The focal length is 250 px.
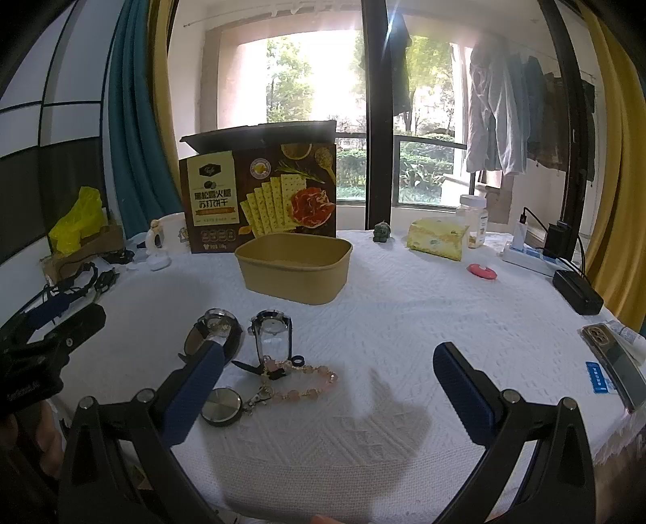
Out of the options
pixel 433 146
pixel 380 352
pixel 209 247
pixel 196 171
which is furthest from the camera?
pixel 433 146

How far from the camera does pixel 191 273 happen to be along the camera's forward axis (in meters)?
0.411

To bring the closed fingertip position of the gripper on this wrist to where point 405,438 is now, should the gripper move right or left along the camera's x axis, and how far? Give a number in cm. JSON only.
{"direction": "right", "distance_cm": 5.8}

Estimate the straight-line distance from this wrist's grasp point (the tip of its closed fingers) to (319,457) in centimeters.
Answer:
9.9

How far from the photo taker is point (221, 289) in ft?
1.188

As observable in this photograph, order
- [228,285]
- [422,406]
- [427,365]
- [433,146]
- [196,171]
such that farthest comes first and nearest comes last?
[433,146]
[196,171]
[228,285]
[427,365]
[422,406]

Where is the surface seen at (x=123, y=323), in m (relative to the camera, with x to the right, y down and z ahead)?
(-0.296, 0.077, 0.264)

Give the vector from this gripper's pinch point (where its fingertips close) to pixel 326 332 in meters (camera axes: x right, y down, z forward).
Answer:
(-0.002, 0.034, 0.144)

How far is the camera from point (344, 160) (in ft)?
6.986

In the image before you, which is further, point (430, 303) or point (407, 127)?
point (407, 127)

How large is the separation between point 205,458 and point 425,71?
9.585 feet

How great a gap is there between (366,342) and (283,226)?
30.6cm

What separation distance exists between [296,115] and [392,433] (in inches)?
94.42

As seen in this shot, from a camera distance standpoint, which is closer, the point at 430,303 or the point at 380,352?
the point at 380,352

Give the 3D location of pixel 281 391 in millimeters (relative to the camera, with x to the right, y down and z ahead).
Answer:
(-40, 107, 198)

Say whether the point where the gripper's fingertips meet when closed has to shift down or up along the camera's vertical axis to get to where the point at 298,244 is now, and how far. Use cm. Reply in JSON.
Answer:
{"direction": "up", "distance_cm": 8.0}

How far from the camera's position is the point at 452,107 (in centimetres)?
189.5

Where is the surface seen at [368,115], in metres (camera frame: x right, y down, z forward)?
(0.119, -0.439, 0.599)

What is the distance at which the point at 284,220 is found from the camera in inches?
18.66

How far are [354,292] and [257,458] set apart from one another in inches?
10.01

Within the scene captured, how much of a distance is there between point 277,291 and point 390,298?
0.506ft

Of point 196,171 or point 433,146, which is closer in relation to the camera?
point 196,171

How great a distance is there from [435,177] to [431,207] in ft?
1.051

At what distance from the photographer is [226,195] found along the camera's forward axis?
0.448 metres

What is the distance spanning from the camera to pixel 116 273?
38.9 cm

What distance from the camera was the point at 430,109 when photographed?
75.88 inches

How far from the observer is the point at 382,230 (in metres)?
0.533
